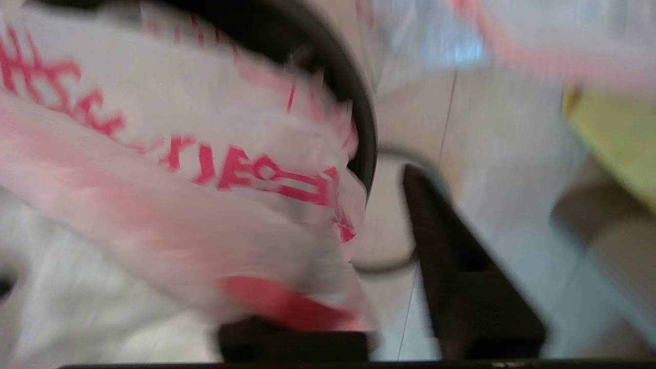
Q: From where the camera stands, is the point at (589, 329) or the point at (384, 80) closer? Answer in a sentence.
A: That would be the point at (384, 80).
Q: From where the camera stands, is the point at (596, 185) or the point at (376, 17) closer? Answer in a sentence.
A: That would be the point at (376, 17).
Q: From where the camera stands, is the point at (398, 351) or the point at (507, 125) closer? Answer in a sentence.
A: That would be the point at (507, 125).
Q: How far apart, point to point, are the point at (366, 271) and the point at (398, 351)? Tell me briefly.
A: Around 9.5 inches, point to point.
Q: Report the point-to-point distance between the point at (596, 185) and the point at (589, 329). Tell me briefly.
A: approx 14.5 inches
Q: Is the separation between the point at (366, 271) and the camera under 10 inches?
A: Nope
